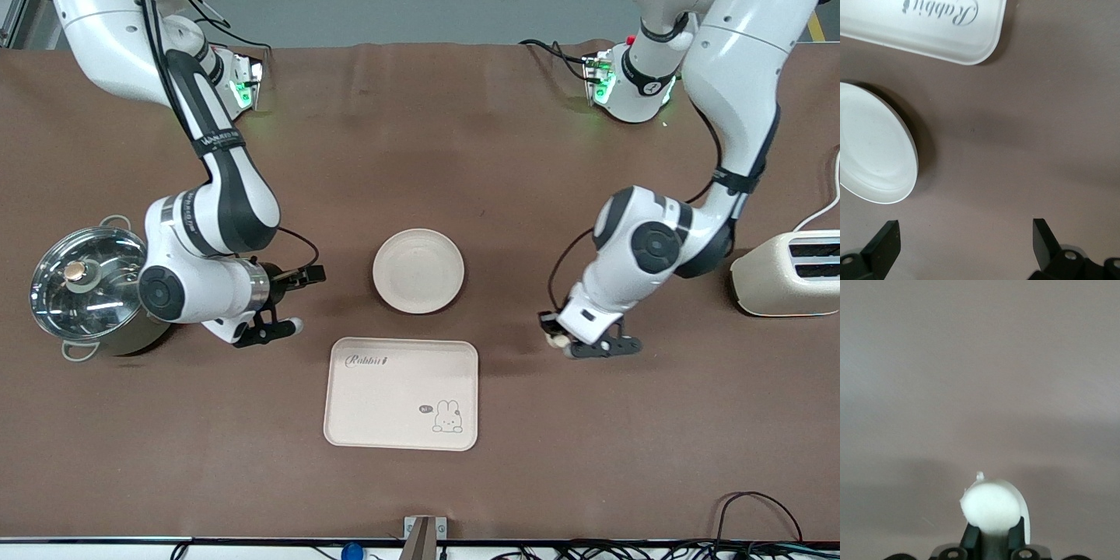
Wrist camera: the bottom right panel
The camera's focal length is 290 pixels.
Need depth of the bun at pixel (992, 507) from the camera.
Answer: About 14.1 centimetres.
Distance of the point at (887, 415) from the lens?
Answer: About 23.9 centimetres.
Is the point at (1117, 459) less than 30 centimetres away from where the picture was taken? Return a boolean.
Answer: True
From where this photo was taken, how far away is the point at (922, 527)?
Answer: About 24.4 centimetres.
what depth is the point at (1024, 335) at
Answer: About 23.9 centimetres.
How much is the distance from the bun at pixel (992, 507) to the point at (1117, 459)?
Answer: About 15.7 centimetres.
